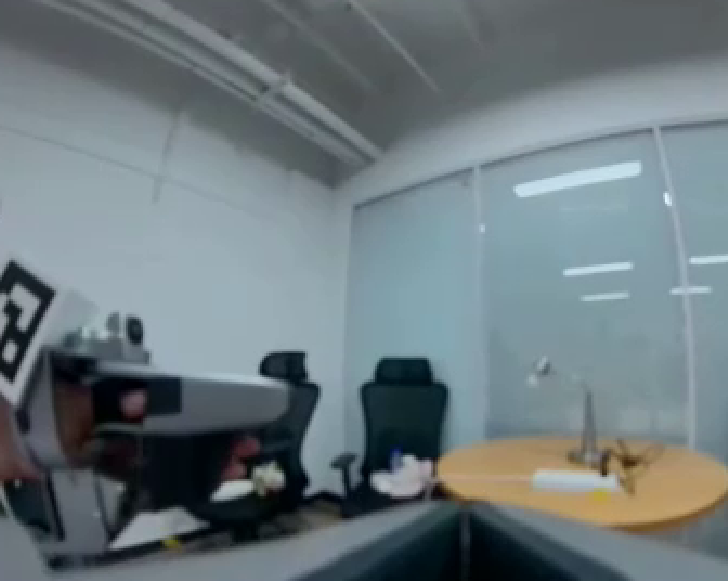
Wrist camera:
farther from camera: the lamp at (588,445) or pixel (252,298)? pixel (252,298)
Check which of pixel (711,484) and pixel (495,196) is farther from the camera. pixel (495,196)
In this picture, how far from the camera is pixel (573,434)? approx. 4.1 feet
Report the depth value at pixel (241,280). approx. 7.3 feet
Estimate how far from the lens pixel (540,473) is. approx. 2.4 feet
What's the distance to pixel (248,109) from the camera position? approx. 8.2 feet
